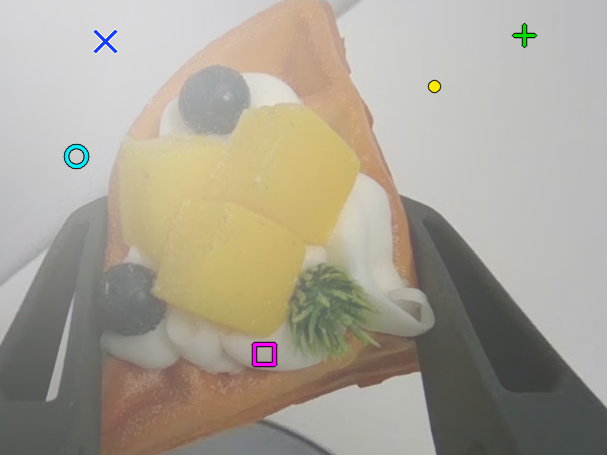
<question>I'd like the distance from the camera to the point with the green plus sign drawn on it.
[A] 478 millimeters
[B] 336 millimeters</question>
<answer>B</answer>
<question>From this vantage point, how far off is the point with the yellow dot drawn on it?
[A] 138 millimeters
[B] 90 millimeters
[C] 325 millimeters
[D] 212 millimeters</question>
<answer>C</answer>
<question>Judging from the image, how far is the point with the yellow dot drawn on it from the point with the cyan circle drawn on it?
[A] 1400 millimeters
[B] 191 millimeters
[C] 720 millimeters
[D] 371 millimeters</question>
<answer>B</answer>
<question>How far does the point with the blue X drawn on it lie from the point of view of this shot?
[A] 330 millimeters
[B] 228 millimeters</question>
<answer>B</answer>
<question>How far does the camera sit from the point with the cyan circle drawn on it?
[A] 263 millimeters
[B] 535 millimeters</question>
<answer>A</answer>
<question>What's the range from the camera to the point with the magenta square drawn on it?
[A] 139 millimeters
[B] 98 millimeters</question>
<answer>B</answer>
